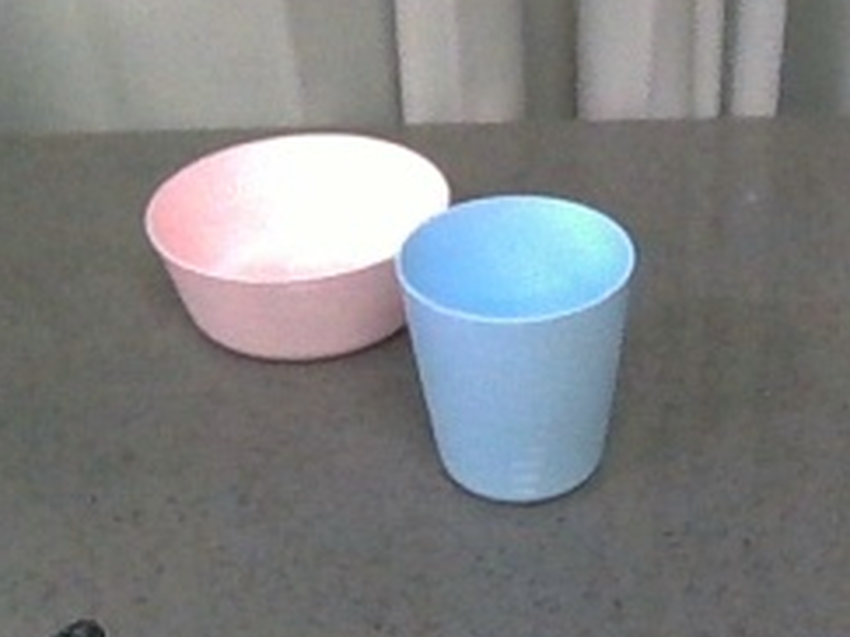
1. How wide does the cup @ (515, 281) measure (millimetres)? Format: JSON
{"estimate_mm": 67}
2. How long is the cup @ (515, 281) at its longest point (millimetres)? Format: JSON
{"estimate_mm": 104}
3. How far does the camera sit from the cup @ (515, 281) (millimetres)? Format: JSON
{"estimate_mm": 489}
